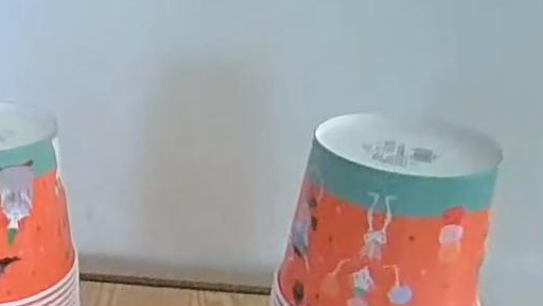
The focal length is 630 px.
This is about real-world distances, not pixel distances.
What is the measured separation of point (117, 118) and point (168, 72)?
0.105 meters

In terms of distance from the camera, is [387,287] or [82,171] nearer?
[387,287]

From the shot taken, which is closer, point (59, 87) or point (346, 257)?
point (346, 257)

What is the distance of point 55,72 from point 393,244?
0.685 m

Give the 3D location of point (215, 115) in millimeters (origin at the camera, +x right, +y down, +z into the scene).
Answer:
(-79, -53, 902)

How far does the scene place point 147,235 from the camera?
0.924 meters

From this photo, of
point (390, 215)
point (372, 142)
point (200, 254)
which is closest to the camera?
point (390, 215)

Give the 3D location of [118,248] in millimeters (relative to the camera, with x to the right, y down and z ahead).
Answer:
(-231, 142, 930)

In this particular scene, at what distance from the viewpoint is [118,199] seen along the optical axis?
3.090 ft

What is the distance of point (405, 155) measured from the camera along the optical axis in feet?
1.662

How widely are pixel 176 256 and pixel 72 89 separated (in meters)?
0.307

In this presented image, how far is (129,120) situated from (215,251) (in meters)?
0.236

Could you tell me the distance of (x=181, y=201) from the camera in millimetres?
912

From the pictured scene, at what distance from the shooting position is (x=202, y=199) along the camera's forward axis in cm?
90.4

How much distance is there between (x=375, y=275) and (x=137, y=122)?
0.558m

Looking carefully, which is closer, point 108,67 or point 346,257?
point 346,257

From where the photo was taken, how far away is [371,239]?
0.463m

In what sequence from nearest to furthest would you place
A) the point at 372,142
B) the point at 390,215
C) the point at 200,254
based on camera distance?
1. the point at 390,215
2. the point at 372,142
3. the point at 200,254

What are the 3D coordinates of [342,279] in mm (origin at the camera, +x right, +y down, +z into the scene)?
(51, 94, 479)

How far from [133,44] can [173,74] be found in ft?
0.260

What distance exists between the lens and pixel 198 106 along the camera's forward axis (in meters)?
0.908

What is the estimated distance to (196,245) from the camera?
0.900 m

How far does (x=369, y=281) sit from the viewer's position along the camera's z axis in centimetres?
47.0
